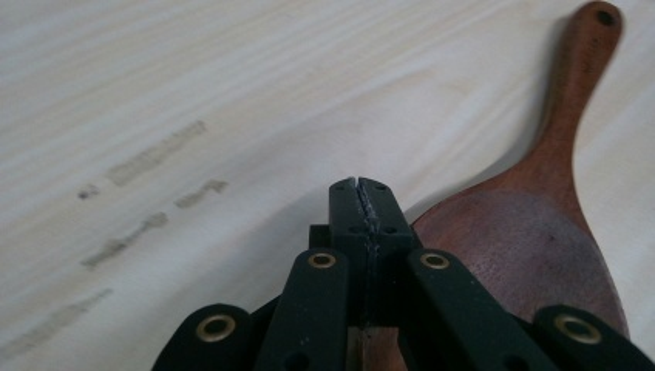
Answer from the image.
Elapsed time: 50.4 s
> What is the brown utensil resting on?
A pale wood-grain surface
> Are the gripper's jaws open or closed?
Closed
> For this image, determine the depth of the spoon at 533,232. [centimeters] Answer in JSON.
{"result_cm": 10.3}
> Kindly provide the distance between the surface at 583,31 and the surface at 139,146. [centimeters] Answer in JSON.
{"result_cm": 20.3}
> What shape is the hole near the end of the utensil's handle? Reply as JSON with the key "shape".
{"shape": "round"}
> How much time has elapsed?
50.4 s
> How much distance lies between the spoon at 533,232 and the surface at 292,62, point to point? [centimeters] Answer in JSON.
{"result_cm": 11.5}
